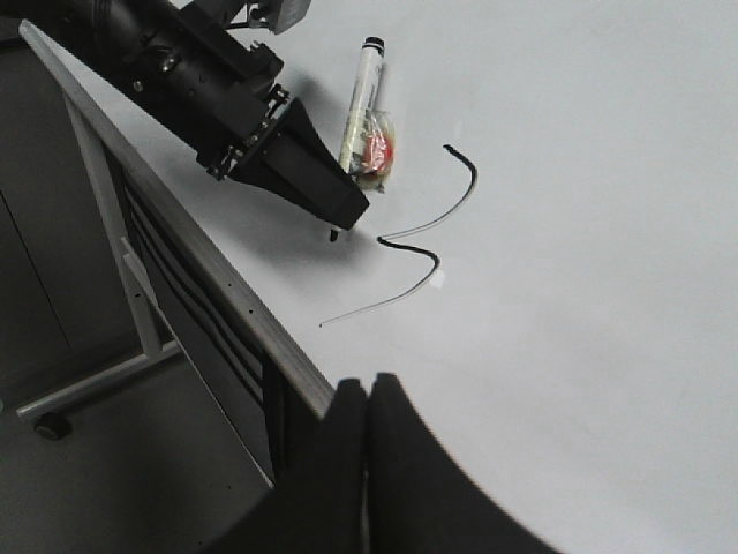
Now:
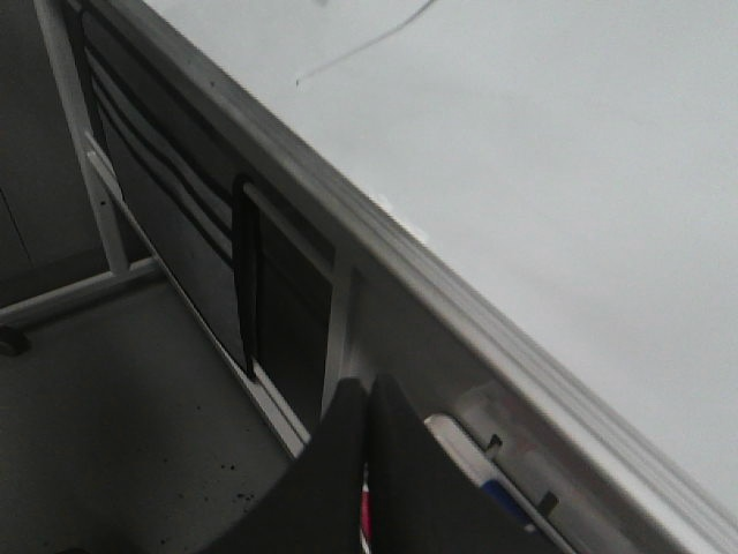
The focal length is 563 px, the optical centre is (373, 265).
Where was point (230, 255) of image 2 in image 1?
[260, 399]
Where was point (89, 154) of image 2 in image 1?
[124, 256]
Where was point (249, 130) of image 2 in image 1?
[281, 364]
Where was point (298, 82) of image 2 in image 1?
[321, 324]
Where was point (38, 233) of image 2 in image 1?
[78, 325]
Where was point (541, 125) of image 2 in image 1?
[521, 413]
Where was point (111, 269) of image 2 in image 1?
[145, 352]
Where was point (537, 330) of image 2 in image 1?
out of view
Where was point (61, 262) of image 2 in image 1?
[99, 348]
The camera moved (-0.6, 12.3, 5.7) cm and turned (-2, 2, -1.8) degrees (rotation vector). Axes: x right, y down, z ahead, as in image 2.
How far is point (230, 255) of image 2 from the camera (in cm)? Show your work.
Same point in image 1: (260, 399)
Lens distortion: small
Corrected for the turn = (260, 399) rotated by (2, -2, 1.8) degrees = (236, 375)
Disparity in y = 375 − 255 = 120 px
Pixels from centre = 375 − 265 = 110 px
Depth = (focal length × move down − pixels from centre × move ahead) / disparity = (563 × 12.3 − 110 × 5.7) / 120 = (6924.9 − 627) / 120 = 6297.9 / 120 = 52.5 cm
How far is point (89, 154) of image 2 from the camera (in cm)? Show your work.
Same point in image 1: (124, 256)
Lens distortion: small
Corrected for the turn = (124, 256) rotated by (2, -2, 1.8) degrees = (100, 228)
Disparity in y = 228 − 154 = 74 px
Pixels from centre = 228 − 265 = -37 px
Depth = (focal length × move down − pixels from centre × move ahead) / disparity = (563 × 12.3 − (-37) × 5.7) / 74 = (6924.9 − (-210.9)) / 74 = 7135.8 / 74 = 96.4 cm
